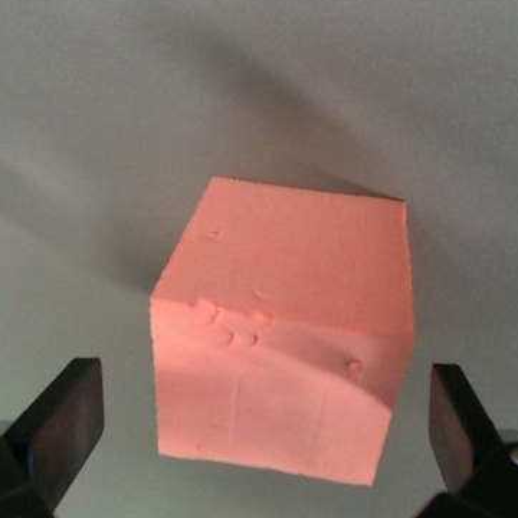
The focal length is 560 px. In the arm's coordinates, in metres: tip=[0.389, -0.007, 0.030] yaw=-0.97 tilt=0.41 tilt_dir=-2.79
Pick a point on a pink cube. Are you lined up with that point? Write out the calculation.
Pink cube: pixel (284, 297)
Going straight down, the gripper lands at: (267, 391)
Offset right in the picture ~ 0.007 m
Offset up in the picture ~ 0.042 m
Picture right, in the arm's axes = (cos(yaw), sin(yaw)) = (cos(-0.97), sin(-0.97)) = (0.565, -0.825)
Picture up, in the arm's axes = (-sin(yaw), cos(yaw)) = (0.825, 0.565)
Move = offset right * picture right + offset up * picture up = 0.007 * (0.565, -0.825) + 0.042 * (0.825, 0.565) = (0.039, 0.018) m
Target = tip + move = (0.389, -0.007) + (0.039, 0.018) = (0.428, 0.011) m
Length of the move = sqrt(0.039**2 + 0.018**2) = 0.043 m
Lined up (within 0.02 m)? 0.043 >= 0.02, so no
